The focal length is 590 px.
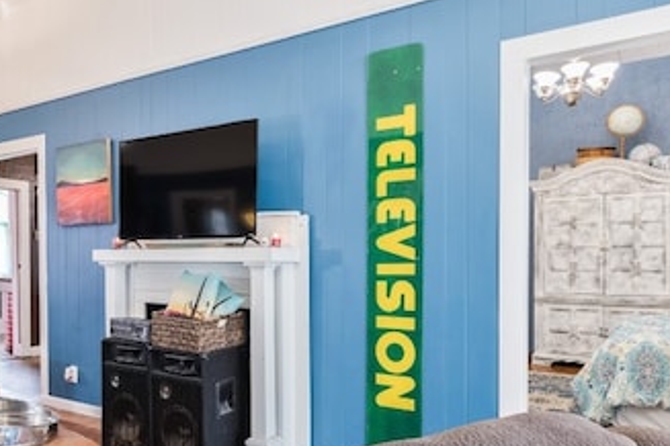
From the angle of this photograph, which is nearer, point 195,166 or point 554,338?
point 195,166

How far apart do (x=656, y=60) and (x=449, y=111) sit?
4.51 m

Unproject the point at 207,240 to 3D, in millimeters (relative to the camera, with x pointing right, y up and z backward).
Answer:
(-766, -110, -3462)

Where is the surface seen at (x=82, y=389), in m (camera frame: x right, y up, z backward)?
(-1.96, -1.30, -4.33)

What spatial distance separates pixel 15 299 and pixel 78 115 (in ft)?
13.2

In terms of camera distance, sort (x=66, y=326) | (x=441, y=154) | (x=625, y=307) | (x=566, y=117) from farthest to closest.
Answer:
(x=566, y=117), (x=625, y=307), (x=66, y=326), (x=441, y=154)

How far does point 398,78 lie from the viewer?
3.11 m

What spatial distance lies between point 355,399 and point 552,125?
4.94 m

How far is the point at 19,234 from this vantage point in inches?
291

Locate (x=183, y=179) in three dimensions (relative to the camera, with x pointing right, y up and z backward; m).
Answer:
(-0.93, 0.26, -3.56)

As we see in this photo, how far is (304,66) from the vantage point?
11.2ft

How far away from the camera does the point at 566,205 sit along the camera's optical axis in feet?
20.3

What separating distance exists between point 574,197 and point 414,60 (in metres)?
3.68

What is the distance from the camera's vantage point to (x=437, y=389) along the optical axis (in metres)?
2.89

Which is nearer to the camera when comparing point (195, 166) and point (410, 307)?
point (410, 307)

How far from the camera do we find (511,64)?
2.82 metres

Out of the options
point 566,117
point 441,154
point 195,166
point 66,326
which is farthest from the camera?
point 566,117

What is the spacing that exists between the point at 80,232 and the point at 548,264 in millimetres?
4509

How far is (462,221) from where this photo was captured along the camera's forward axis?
9.46 feet

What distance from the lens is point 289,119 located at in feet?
11.3

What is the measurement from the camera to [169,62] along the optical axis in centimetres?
391

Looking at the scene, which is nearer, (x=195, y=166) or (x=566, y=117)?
(x=195, y=166)

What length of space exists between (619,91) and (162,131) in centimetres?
496
